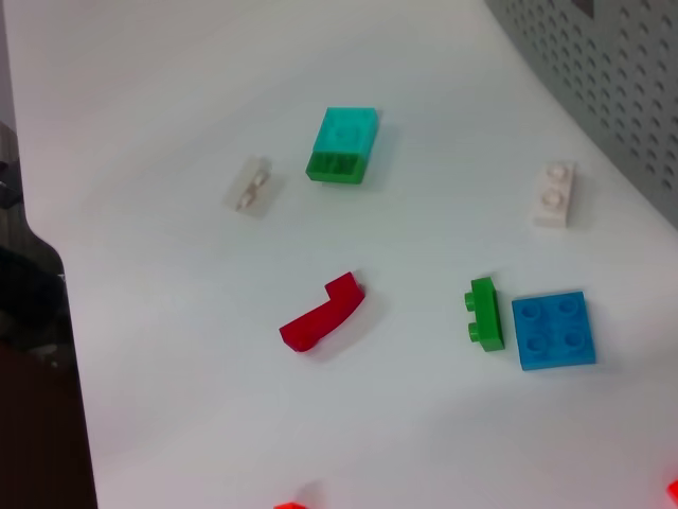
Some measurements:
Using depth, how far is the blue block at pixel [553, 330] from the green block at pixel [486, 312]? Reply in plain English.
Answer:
A straight line from the blue block at pixel [553, 330] to the green block at pixel [486, 312] would be 0.03 m long.
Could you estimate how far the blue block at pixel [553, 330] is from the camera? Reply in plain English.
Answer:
Along the camera's viewing axis, the blue block at pixel [553, 330] is 0.29 m out.
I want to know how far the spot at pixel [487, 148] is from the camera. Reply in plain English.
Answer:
From where the picture was taken, the spot at pixel [487, 148] is about 0.36 m away.
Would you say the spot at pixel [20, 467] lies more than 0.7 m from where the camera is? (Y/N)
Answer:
Y.
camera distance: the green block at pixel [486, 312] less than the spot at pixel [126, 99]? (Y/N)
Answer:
Y.
